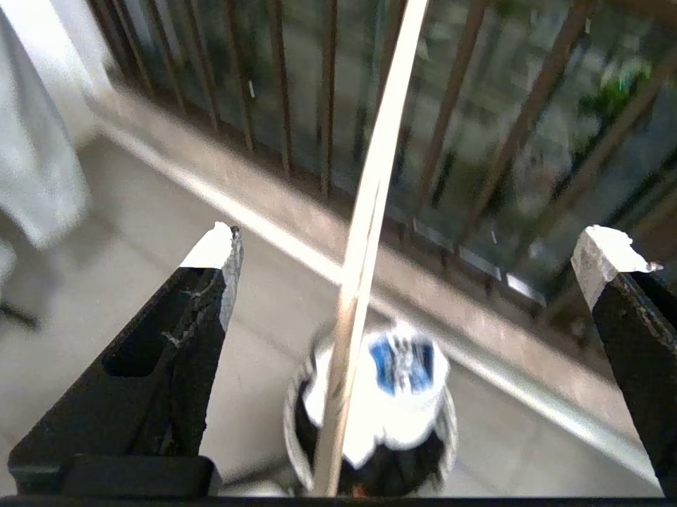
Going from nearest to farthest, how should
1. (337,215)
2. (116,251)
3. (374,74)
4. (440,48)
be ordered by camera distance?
(440,48)
(374,74)
(337,215)
(116,251)

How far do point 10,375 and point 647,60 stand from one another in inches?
65.54

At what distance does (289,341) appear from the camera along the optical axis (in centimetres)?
141.5

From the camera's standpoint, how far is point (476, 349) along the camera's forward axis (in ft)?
4.177

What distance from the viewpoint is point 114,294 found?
4.870 ft

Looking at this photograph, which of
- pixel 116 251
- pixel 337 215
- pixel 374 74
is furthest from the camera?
pixel 116 251

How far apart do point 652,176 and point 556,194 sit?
0.159m

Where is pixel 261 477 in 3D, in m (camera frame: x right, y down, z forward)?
(-0.201, 0.592, 1.225)

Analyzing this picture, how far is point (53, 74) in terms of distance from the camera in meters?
1.401

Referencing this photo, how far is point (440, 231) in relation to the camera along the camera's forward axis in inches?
44.08

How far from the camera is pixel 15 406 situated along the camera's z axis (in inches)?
52.52

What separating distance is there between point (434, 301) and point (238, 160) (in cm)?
70.6

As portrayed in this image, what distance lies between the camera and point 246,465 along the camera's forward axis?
4.146 feet

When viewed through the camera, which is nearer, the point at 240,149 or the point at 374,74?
the point at 374,74

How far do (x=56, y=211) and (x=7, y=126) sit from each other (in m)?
0.267

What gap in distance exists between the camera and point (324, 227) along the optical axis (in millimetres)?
1284

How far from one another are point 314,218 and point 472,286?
0.472 m

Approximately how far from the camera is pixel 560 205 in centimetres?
80.7

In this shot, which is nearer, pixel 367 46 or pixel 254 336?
pixel 367 46

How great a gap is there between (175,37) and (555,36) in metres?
0.943

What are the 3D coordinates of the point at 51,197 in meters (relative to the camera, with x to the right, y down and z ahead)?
(-0.630, -0.124, 1.058)

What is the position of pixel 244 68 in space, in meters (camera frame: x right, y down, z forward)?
(-0.218, -0.433, 1.089)

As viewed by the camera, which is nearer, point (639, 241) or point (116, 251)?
point (639, 241)
